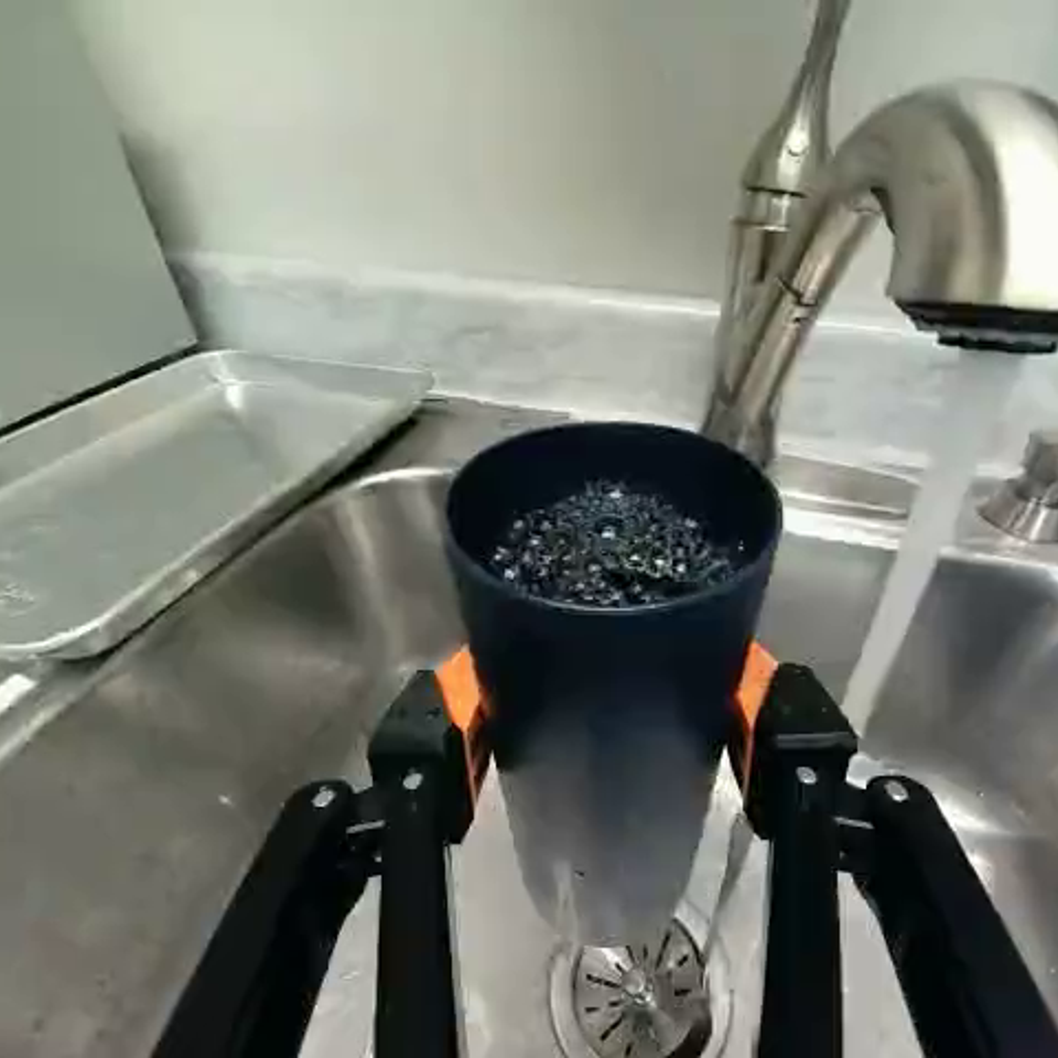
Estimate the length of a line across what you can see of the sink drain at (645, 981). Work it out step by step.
True size ≈ 10.7 cm
Edge pixels: (552, 981), (726, 981)
Size in the image = 726 - 552 = 174 px
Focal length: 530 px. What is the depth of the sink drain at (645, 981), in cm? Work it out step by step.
Depth = focal length × true size / size in the image = 530 × 10.7 / 174 = 32.6 cm
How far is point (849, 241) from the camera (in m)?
0.209
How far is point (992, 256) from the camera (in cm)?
11.0
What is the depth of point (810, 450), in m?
0.413
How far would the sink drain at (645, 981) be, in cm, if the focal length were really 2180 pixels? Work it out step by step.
Depth = focal length × true size / size in the image = 2180 × 10.7 / 174 = 134.1 cm
